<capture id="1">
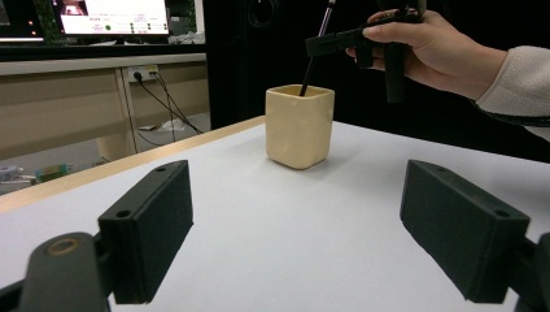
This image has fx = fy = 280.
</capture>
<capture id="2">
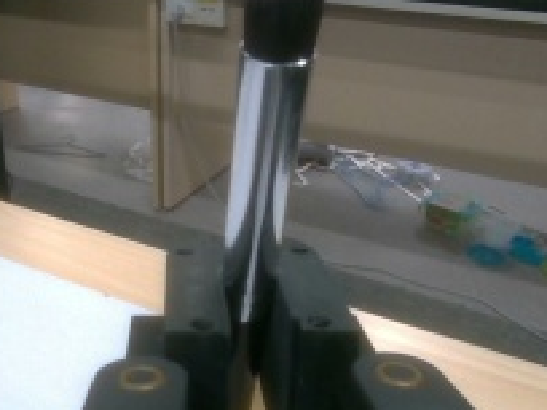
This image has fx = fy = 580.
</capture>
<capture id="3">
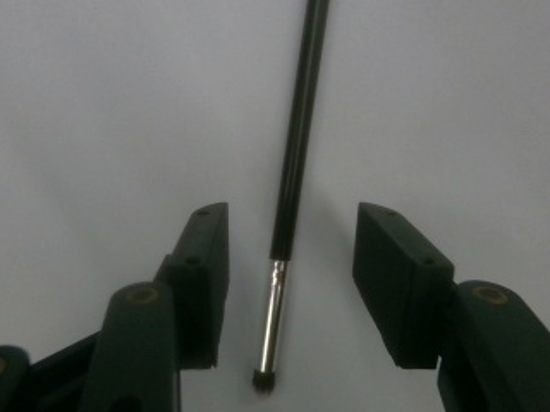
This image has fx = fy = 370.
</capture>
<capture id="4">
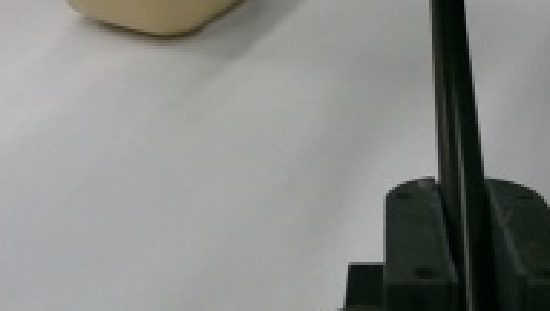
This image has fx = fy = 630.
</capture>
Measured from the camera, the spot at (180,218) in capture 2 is seventy-one inches away.
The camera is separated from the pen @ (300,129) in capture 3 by five inches.
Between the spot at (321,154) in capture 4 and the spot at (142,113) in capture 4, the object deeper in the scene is the spot at (142,113) in capture 4.
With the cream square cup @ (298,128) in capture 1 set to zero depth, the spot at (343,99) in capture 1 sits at twenty-nine inches.
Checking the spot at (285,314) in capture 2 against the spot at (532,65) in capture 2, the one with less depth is the spot at (285,314) in capture 2.
